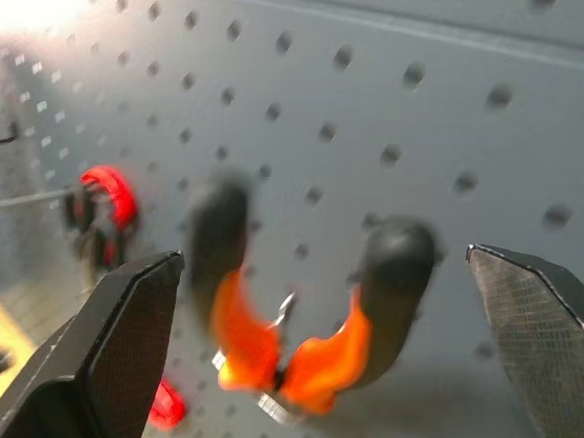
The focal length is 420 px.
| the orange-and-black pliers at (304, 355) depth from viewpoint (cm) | 14 |
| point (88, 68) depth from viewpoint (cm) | 22 |
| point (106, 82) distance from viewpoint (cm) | 21 |
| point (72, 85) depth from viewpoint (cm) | 24 |
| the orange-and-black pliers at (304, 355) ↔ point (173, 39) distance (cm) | 14 |
